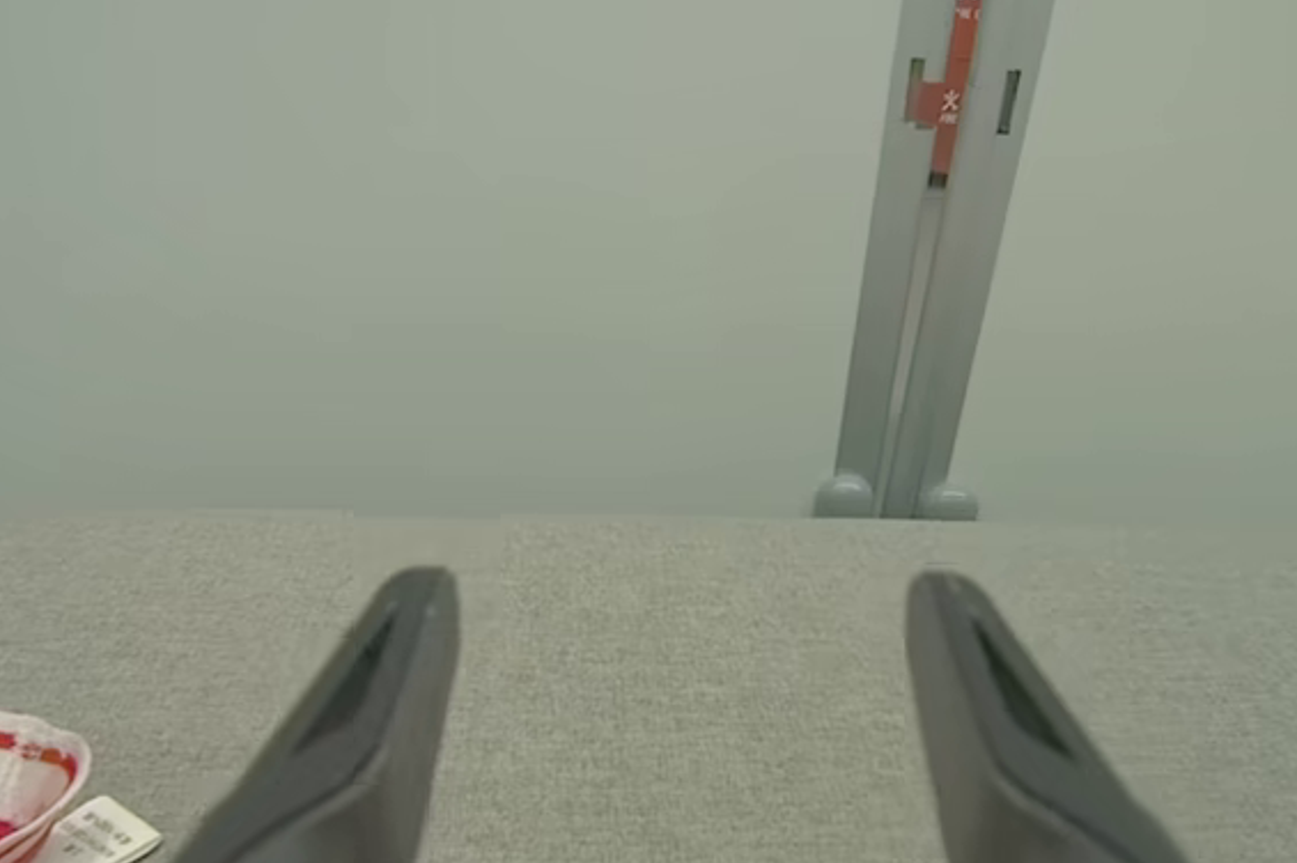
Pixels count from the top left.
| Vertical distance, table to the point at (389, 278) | 0 inches |
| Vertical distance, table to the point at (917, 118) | 4 inches |
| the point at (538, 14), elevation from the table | 6 inches |
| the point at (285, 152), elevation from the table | 3 inches |
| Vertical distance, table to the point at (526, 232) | 1 inch |
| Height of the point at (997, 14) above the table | 6 inches |
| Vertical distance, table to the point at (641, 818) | 0 inches |
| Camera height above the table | 8 inches |
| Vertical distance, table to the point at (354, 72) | 4 inches |
